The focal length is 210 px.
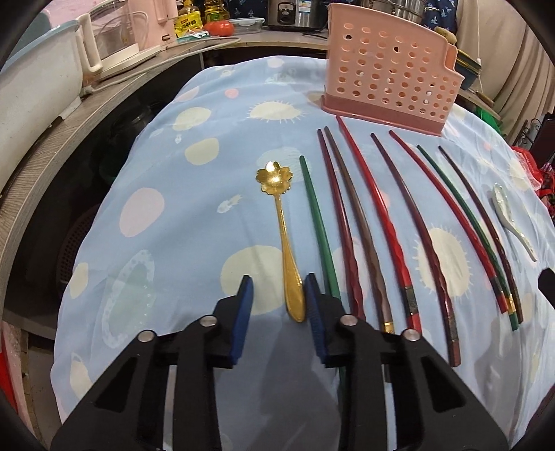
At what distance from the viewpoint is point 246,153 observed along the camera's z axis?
187 mm

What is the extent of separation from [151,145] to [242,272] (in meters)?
0.194

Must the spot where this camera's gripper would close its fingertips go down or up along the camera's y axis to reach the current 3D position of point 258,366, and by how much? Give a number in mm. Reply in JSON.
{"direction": "down", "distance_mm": 43}

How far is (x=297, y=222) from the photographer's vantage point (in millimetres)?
149

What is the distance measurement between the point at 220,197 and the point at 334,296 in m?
0.108

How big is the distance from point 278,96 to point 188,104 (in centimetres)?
12.8

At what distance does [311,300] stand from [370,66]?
24.5cm

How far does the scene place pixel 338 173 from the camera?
0.177m

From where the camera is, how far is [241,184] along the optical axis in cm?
16.6

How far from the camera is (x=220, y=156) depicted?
185 mm

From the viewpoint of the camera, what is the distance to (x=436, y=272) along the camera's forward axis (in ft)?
0.408

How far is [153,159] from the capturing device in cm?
19.0

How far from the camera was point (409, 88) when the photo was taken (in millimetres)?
181

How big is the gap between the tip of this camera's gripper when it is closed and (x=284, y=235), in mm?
31

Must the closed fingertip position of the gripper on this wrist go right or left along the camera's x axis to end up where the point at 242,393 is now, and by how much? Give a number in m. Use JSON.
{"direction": "left", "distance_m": 0.019}

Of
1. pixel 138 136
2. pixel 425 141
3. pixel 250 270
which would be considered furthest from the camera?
pixel 138 136

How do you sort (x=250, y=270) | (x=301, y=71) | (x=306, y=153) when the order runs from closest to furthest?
(x=250, y=270)
(x=306, y=153)
(x=301, y=71)

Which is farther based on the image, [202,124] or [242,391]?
[202,124]

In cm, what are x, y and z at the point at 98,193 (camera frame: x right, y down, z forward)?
(-50.0, -8.9, 43.5)

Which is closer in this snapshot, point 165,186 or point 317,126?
point 165,186

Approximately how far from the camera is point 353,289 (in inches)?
4.83

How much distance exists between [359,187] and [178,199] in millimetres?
149

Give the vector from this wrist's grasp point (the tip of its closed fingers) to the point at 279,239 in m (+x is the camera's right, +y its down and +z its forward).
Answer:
(0.001, -0.026, 0.011)

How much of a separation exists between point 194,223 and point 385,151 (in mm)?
195

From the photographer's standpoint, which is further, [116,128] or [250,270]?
[116,128]

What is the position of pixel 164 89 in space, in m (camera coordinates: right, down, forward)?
(-0.300, -0.361, 0.423)

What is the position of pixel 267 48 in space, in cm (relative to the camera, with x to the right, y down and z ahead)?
(-3.1, -52.6, 47.6)
